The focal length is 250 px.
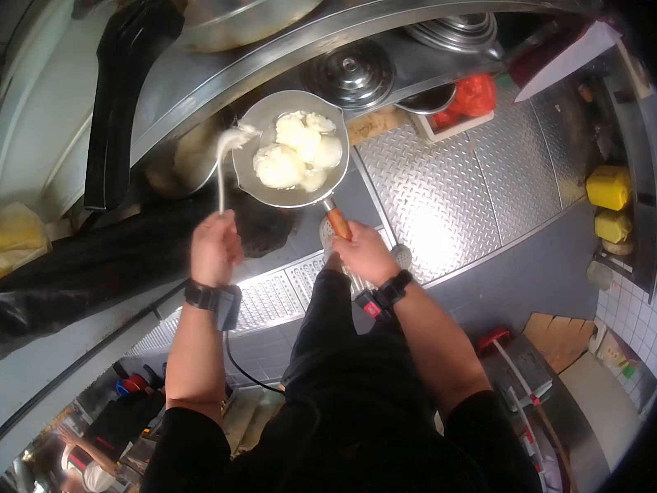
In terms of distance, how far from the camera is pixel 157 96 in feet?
0.692

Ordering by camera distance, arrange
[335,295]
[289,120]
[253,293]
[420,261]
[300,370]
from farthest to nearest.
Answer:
[253,293], [420,261], [335,295], [300,370], [289,120]

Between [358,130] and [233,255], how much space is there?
791mm

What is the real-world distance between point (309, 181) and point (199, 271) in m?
0.259

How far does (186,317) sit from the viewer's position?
32.6 cm

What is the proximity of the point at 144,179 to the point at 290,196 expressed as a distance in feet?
1.184

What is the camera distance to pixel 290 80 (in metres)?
0.573

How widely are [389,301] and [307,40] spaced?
374 mm

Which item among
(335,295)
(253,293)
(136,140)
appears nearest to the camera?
(136,140)

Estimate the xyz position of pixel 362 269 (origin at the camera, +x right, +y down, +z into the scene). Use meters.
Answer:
(0.055, 0.037, 0.401)

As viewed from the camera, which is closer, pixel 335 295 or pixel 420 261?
pixel 335 295

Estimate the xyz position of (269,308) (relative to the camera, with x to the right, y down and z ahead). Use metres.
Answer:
(-0.342, 0.368, 1.421)

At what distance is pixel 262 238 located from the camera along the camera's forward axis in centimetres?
83.3

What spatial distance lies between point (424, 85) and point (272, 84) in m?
0.420

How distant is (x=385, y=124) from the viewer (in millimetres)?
944

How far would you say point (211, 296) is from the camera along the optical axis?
342 mm

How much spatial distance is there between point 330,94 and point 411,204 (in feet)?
2.396

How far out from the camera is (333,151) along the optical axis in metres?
0.452

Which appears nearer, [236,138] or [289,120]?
[236,138]

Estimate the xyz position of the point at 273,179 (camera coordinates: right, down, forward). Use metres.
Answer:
(-0.102, -0.124, 0.450)

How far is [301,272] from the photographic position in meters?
1.343

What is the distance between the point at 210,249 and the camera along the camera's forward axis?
1.077 feet

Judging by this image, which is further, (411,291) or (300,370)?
(300,370)
